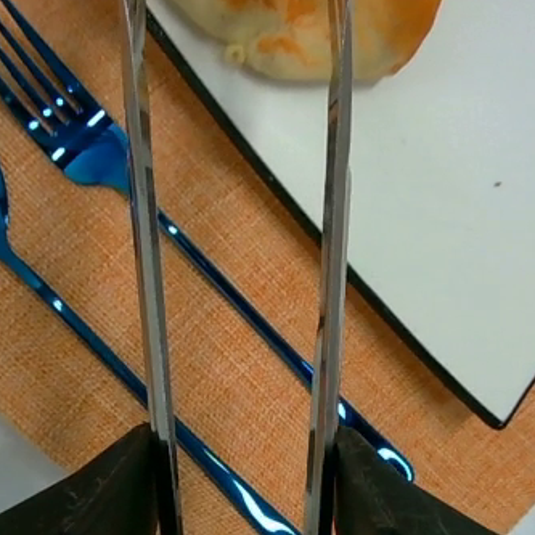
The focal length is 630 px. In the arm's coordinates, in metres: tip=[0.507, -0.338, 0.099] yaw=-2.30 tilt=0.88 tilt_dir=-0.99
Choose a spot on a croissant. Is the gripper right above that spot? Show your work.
Croissant: pixel (270, 20)
Spot straight below the gripper: (191, 409)
Offset right in the image ≈ 0.020 m
Offset up in the image ≈ 0.121 m
Image right, in the arm's axes = (cos(yaw), sin(yaw)) = (cos(-2.30), sin(-2.30)) = (-0.666, -0.746)
Image up, in the arm's axes = (-sin(yaw), cos(yaw)) = (0.746, -0.666)
Move = offset right · image right + offset up · image up = 0.020 · (-0.666, -0.746) + 0.121 · (0.746, -0.666) = (0.077, -0.096) m
Target = tip + move = (0.507, -0.338) + (0.077, -0.096) = (0.584, -0.434) m
Length of the move = √(0.077² + (-0.096)²) = 0.123 m
Lined up (within 0.02 m)? 0.123 ≥ 0.02, so no
